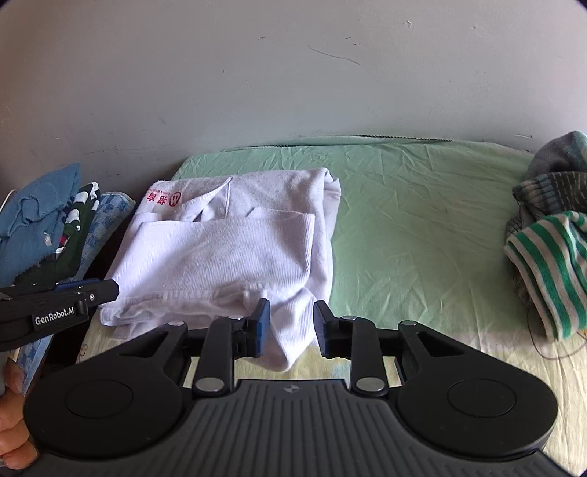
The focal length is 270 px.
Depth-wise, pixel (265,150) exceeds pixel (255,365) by 192 mm.
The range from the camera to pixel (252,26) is 258 mm.
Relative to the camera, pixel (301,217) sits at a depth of 242 mm.
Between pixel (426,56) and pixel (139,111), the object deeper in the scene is pixel (139,111).
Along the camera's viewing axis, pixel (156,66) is 308 mm out.
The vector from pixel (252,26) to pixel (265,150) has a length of 185 mm.
